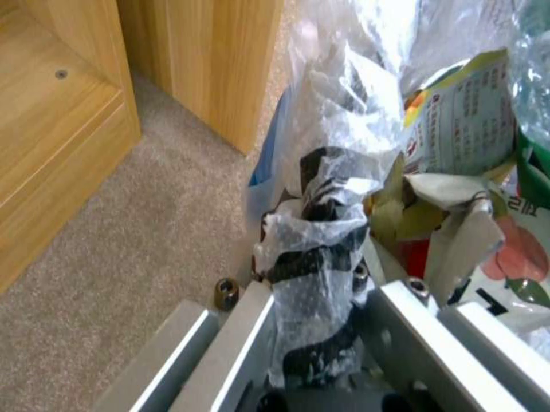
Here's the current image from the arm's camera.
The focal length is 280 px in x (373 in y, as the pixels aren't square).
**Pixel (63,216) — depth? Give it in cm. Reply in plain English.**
Looking through the camera, pixel (63,216) is about 37.5 cm away.

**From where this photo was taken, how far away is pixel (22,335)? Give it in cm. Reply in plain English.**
The camera is separated from pixel (22,335) by 32.6 cm.

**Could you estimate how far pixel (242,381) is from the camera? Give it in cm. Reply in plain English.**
Pixel (242,381) sits 7.4 cm from the camera.

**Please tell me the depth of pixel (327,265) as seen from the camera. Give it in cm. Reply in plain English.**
In camera coordinates, pixel (327,265) has a depth of 9.4 cm.

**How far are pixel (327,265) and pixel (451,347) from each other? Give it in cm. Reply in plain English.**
Pixel (327,265) and pixel (451,347) are 3.8 cm apart.

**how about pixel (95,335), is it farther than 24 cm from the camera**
yes

